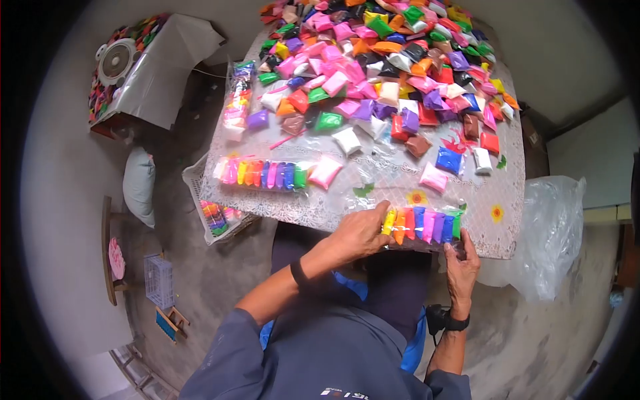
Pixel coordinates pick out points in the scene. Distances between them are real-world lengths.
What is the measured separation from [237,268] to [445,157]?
1218 millimetres

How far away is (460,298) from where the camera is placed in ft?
1.02

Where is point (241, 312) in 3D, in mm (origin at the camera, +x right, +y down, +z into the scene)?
(-158, 192, 288)

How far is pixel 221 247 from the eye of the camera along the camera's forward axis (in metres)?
1.13

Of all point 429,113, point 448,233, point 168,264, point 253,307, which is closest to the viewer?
point 253,307

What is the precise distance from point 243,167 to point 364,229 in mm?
320

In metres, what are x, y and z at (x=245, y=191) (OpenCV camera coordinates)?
(-0.229, -0.022, 0.496)

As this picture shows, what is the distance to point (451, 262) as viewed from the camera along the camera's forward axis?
34.8 centimetres

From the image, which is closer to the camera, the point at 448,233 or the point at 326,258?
the point at 326,258

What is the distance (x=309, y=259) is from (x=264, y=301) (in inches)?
4.30

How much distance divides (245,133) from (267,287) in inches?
15.74

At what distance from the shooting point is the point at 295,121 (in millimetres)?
473

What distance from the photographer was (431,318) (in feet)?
1.14

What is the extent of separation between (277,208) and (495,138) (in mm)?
597

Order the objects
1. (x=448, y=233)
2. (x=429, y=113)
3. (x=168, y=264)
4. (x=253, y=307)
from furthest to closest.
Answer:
(x=168, y=264) > (x=429, y=113) > (x=448, y=233) > (x=253, y=307)

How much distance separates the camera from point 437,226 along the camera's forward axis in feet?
1.27

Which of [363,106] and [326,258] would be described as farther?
[363,106]

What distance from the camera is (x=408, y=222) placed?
39.4cm

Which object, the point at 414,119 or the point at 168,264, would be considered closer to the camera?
the point at 414,119

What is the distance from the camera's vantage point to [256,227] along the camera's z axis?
3.628ft

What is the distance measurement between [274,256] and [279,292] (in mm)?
277

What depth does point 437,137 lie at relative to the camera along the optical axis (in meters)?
0.43

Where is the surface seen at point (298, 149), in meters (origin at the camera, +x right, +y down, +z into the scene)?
(-0.087, -0.124, 0.485)
